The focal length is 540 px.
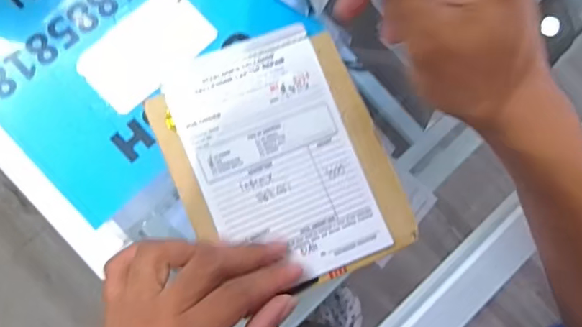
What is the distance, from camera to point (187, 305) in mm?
297

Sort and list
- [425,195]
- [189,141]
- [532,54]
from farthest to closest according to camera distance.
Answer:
[425,195], [189,141], [532,54]

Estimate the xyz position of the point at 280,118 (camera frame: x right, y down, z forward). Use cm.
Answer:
(-0.7, -3.0, 36.1)

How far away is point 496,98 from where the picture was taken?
261mm

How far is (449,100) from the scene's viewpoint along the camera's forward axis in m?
0.267

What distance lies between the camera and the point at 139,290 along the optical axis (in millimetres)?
307

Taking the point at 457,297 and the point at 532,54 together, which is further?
the point at 457,297

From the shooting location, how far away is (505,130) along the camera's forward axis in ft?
0.891

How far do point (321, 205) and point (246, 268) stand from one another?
0.071 m

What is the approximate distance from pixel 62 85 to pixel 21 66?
0.030m

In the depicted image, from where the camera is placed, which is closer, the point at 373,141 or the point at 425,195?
the point at 373,141

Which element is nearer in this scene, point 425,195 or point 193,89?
point 193,89

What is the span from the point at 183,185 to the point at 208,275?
0.233 feet

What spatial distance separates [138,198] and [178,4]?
137mm

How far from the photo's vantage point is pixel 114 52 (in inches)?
14.30

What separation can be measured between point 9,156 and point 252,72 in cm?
16.7

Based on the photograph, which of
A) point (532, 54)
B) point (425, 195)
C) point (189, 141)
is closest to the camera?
point (532, 54)

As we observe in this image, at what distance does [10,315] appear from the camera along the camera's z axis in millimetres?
1319

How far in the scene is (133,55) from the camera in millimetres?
363

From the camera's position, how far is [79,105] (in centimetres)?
35.5

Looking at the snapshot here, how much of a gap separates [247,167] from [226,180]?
0.017 meters

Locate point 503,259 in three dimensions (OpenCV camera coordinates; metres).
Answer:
(0.147, 0.067, 0.373)

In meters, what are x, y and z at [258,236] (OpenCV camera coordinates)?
(-0.021, 0.048, 0.353)
